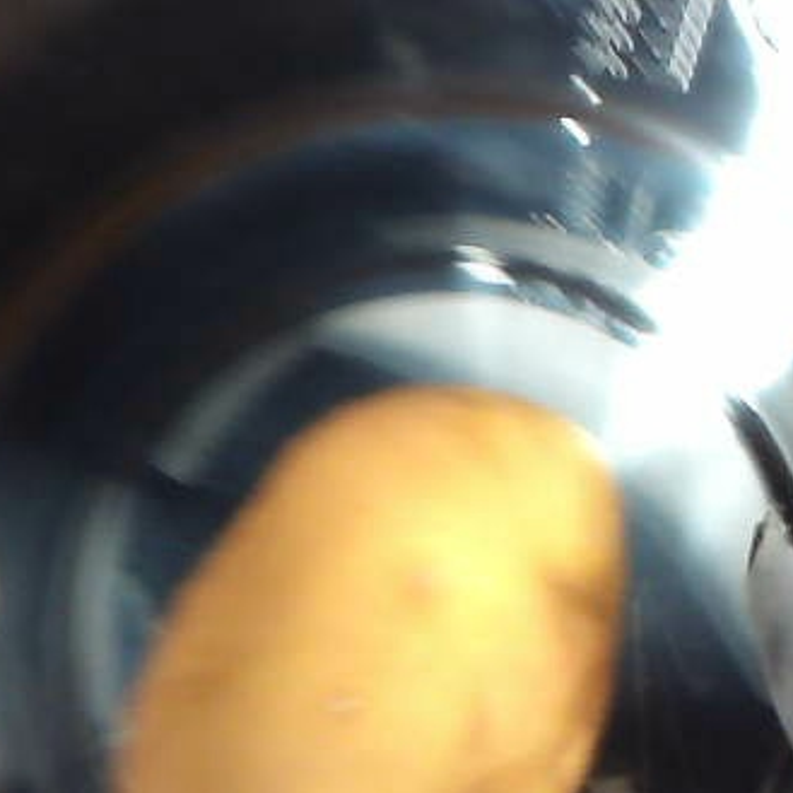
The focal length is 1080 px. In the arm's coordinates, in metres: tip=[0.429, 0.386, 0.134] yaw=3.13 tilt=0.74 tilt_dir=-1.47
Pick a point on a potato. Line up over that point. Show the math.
Potato: pixel (377, 656)
Going straight down, the gripper lands at: (372, 551)
Offset right in the image ~ 0.001 m
Offset up in the image ~ -0.012 m
Image right, in the arm's axes = (cos(yaw), sin(yaw)) = (cos(3.13), sin(3.13)) = (-1.000, 0.012)
Image up, in the arm's axes = (-sin(yaw), cos(yaw)) = (-0.012, -1.000)
Move = offset right * image right + offset up * image up = 0.001 * (-1.000, 0.012) + (-0.012) * (-0.012, -1.000) = (-0.001, 0.012) m
New position = tip + move = (0.429, 0.386) + (-0.001, 0.012) = (0.428, 0.398) m
Length of the move = sqrt((-0.001)**2 + 0.012**2) = 0.012 m
Lined up already (within 0.02 m)? 0.012 < 0.02, so yes
